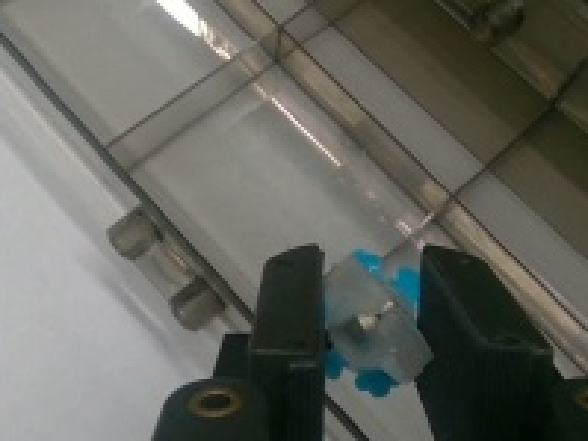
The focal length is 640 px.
The 3D distance between the spot at (480, 128) and the spot at (13, 34) comes to 15.0 centimetres.
Of the spot at (13, 34) and the spot at (161, 359), the one farther from the camera is the spot at (13, 34).
The distance separating the spot at (296, 60) and the spot at (149, 87) is roughly 4.8 centimetres.
The Euclidean distance from the spot at (308, 99) to the spot at (161, 359) measures 9.3 centimetres.
The spot at (308, 99) appears at a camera distance of 20.7 centimetres.
The camera is separated from the spot at (480, 128) by 20.8 centimetres.
The distance between the camera and the spot at (296, 60) comes out to 21.2 centimetres.
